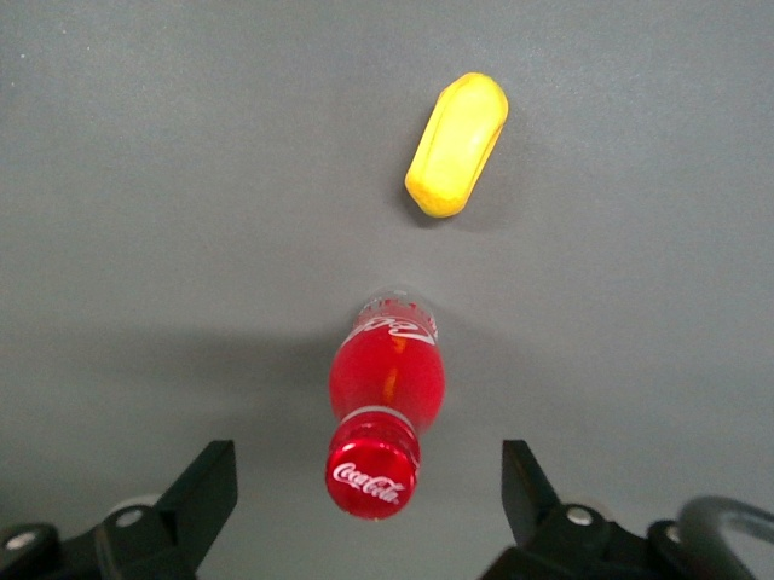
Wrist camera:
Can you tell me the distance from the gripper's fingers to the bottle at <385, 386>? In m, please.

Something like 0.024m.

